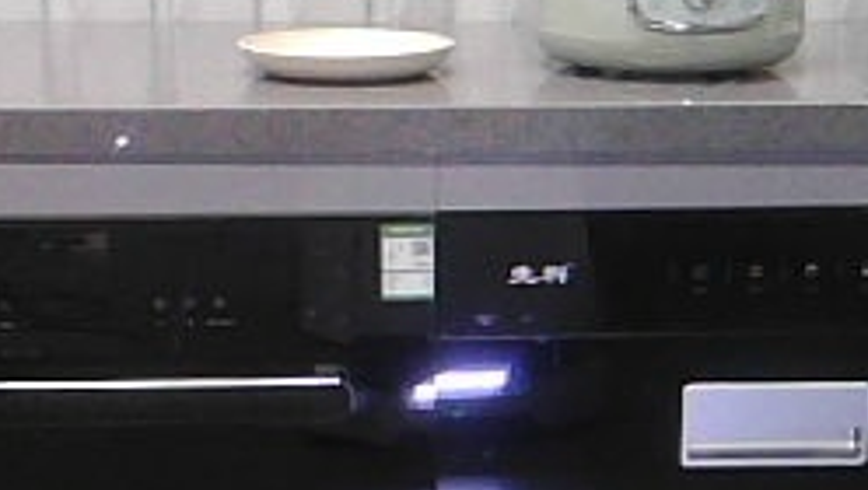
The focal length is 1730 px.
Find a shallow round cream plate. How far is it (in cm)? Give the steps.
Pixel: (323, 50)
Edges: (250, 56), (446, 56)
Apparent span = 446 − 250 = 196 px
True span ≈ 17.2 cm
Depth = focal length × true span / apparent span = 1730 × 17.2 / 196 = 151.8 cm
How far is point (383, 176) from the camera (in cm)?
141.9
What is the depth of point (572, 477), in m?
1.495
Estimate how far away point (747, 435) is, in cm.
149.5
